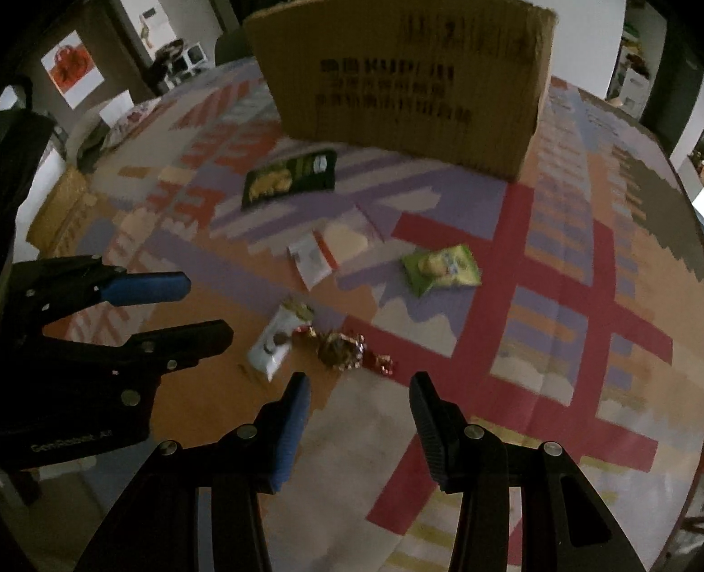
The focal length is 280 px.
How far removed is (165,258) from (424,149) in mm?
261

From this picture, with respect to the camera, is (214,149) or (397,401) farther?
(214,149)

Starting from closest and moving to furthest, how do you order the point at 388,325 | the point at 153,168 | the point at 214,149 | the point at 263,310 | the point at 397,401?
the point at 397,401
the point at 388,325
the point at 263,310
the point at 214,149
the point at 153,168

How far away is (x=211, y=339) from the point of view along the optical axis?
117 millimetres

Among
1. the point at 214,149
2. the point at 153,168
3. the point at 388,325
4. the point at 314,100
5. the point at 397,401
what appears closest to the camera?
the point at 397,401

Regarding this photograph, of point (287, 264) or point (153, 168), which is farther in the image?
point (153, 168)

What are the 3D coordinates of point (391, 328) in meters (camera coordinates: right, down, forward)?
(0.023, 0.025, 0.162)

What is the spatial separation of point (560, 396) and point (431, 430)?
0.361ft

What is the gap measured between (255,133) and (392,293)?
27.7 cm

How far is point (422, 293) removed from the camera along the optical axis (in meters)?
0.159

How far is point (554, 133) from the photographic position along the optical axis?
22.2 cm

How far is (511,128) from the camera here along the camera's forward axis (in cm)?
14.9

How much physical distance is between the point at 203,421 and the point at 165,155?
420 mm

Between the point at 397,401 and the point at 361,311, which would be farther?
the point at 361,311

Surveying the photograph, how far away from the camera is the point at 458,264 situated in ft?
0.539

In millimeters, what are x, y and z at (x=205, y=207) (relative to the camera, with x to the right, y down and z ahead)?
(-149, -82, 249)

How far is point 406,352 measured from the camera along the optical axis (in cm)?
15.4

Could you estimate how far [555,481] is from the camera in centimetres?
4.4

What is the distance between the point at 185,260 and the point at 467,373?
242 mm

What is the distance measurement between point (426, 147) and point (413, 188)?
0.139ft

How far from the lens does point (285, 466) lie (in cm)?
6.4

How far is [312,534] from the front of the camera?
113 mm

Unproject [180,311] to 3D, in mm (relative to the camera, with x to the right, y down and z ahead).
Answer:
(-141, 19, 198)
